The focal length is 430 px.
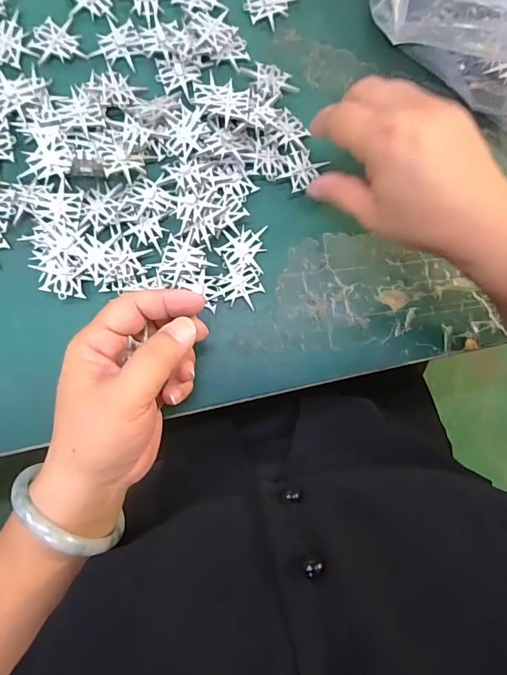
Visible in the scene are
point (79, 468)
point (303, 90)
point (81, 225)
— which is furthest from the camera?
point (303, 90)

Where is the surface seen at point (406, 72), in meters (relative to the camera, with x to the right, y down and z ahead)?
(0.115, -0.199, 0.339)

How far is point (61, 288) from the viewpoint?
287 mm

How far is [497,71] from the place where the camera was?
0.32 m

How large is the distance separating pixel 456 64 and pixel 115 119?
24.9 centimetres

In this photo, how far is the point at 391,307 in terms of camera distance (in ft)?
1.04

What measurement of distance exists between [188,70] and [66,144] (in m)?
0.10

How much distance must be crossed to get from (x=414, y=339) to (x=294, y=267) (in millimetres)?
104

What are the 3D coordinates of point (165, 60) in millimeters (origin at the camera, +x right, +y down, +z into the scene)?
(-62, -195, 319)

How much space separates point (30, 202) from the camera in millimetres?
294

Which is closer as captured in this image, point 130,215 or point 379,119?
point 379,119

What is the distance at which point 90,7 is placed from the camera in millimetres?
320

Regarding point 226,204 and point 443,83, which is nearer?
point 226,204

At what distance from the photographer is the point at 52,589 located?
0.739 feet

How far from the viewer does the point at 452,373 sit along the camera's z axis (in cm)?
106.4

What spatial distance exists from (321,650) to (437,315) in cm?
24.2

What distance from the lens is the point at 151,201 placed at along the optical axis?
30.3 centimetres

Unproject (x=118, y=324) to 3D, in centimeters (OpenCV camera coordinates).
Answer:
(-7.4, -0.7, 23.5)

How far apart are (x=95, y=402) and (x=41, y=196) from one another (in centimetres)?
16.5

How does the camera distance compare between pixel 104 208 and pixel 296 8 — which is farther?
pixel 296 8

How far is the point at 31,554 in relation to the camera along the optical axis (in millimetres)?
226

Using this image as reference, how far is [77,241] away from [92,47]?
143mm

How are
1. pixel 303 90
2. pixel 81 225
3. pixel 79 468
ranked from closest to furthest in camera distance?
pixel 79 468 < pixel 81 225 < pixel 303 90
